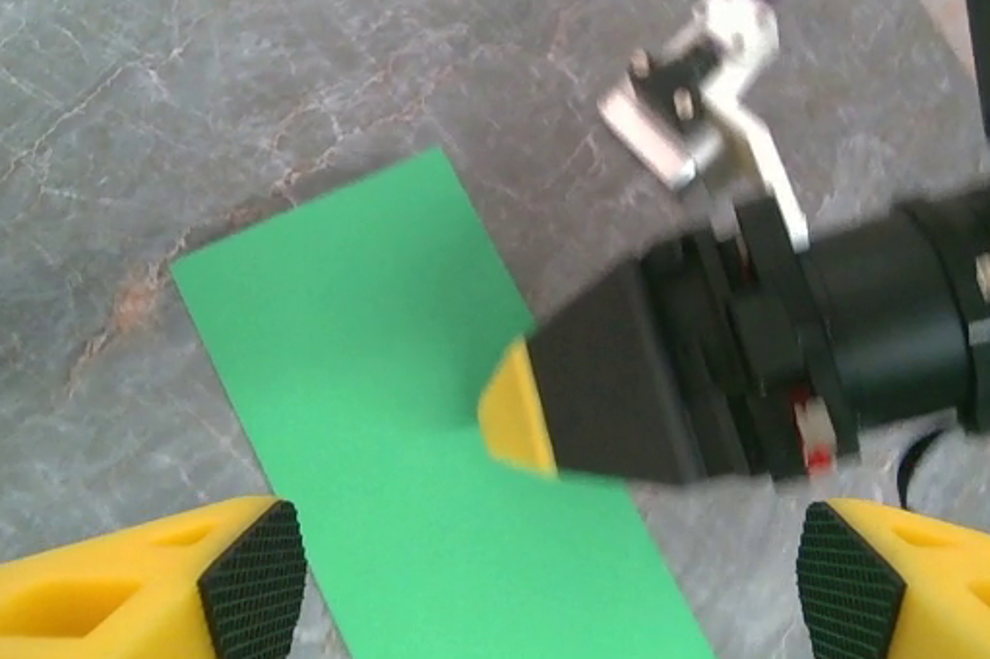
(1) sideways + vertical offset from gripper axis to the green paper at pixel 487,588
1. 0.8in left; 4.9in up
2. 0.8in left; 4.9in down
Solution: 2.
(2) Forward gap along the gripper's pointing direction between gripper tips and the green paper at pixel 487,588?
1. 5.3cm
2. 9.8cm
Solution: 2.
